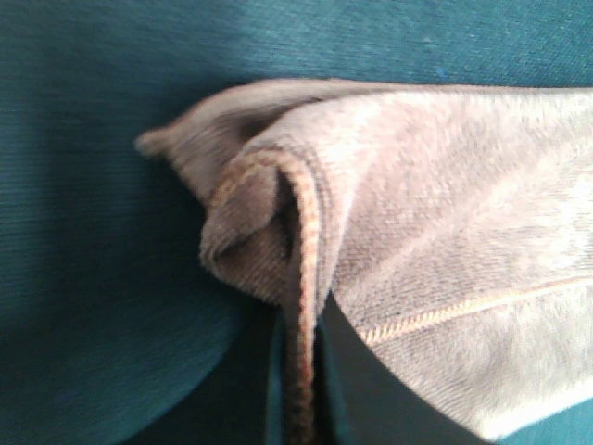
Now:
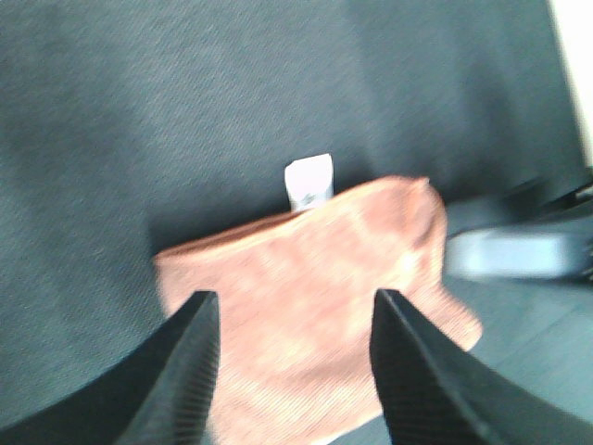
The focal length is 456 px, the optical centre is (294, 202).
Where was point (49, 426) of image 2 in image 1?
on the gripper
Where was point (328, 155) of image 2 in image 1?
out of view
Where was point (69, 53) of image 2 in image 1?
out of view
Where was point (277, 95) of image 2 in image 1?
out of view
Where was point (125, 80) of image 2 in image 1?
out of view
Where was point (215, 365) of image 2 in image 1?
on the gripper
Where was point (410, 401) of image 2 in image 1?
on the gripper
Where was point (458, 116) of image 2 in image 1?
out of view
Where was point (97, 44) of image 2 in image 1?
out of view
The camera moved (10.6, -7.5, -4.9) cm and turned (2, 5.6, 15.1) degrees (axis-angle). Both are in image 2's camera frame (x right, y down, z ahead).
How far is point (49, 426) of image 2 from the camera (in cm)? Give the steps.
In image 1: it moves with the camera, so can't triangulate
Estimated depth ~ 6.2 cm
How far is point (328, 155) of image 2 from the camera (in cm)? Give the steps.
In image 1: out of view, so can't triangulate
Estimated depth ~ 26.6 cm
